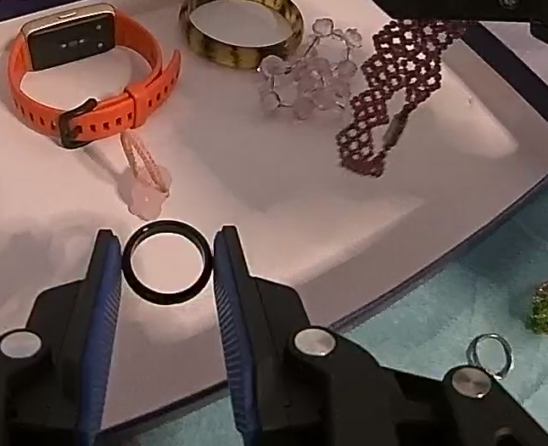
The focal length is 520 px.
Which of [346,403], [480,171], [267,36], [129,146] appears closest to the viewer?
[346,403]

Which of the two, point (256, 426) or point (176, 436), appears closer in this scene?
point (256, 426)

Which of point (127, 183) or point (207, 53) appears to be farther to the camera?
point (207, 53)

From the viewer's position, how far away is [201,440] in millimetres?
147

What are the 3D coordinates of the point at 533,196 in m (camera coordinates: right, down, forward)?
(0.106, -0.005, 0.193)

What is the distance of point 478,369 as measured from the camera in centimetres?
8.1

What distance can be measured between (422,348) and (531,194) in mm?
69

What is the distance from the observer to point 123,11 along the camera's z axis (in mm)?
229

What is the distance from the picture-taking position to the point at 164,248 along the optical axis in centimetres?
13.1

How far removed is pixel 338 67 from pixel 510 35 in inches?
5.47

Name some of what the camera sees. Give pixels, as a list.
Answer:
- purple beaded bracelet [393, 96]
- clear crystal bracelet [308, 79]
- black ring [165, 263]

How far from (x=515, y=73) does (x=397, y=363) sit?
0.491 feet

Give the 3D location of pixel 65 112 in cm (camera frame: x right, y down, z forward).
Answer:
(-7.5, -3.9, 17.5)

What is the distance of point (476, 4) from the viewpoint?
11.0 cm

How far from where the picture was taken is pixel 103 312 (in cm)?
9.2

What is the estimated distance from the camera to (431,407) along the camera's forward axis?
0.080 m

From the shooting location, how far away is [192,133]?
0.672ft

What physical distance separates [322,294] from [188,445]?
2.64 inches
